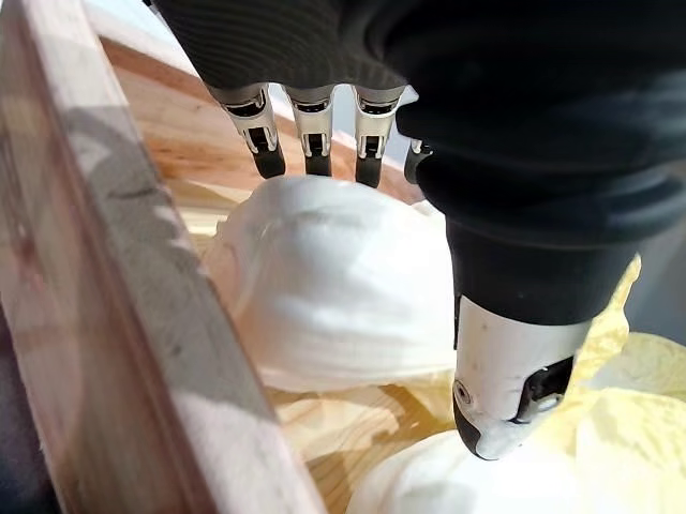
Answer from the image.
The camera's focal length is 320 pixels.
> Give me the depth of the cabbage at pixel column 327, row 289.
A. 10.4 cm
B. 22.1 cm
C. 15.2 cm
A
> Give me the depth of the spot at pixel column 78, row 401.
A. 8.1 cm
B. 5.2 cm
A
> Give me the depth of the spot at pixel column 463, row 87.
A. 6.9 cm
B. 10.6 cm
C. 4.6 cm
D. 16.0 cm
C
